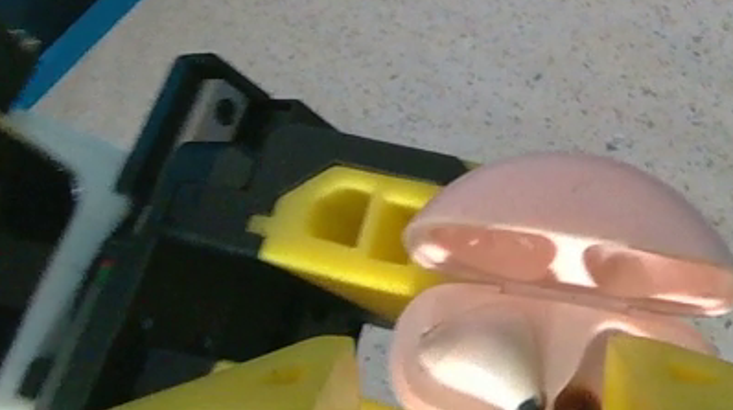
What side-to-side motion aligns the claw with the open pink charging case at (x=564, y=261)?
1.2 centimetres to the right
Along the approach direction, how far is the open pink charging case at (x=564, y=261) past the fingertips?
1.3 centimetres
